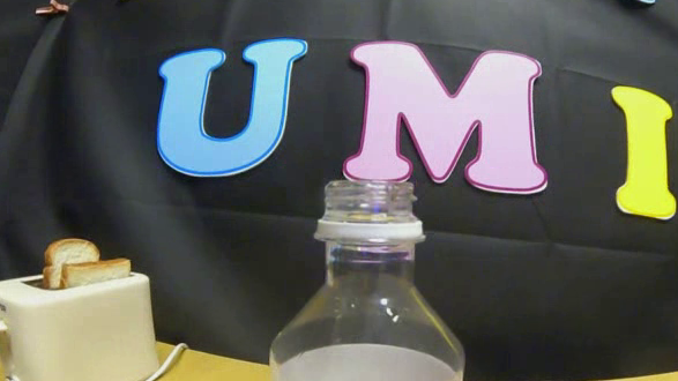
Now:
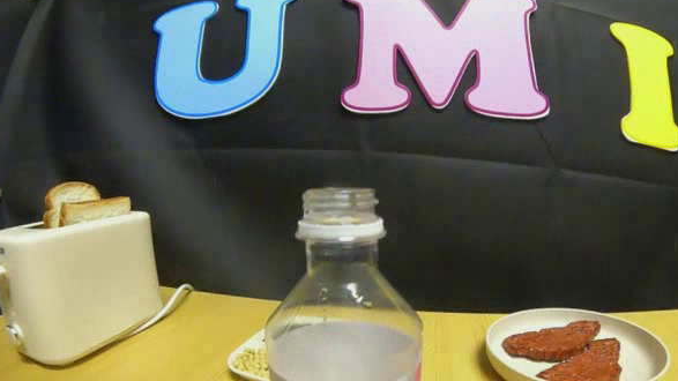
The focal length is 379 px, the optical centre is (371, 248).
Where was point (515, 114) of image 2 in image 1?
[513, 189]
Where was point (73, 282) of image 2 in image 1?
[74, 343]
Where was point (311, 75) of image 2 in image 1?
[314, 141]
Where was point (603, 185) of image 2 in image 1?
[595, 257]
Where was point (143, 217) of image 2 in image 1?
[142, 281]
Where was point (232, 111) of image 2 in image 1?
[234, 172]
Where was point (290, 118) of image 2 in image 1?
[291, 183]
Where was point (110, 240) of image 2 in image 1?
[109, 304]
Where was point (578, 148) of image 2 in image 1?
[572, 221]
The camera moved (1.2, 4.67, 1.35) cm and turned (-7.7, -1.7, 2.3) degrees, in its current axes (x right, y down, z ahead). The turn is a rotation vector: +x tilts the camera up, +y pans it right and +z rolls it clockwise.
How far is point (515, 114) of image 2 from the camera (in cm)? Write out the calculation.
Same point in image 1: (513, 189)
Lens distortion: too large to triangulate
Estimated depth ≈ 53.8 cm
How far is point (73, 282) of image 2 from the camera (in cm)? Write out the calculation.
Same point in image 1: (74, 343)
Lens distortion: too large to triangulate
Estimated depth ≈ 31.1 cm
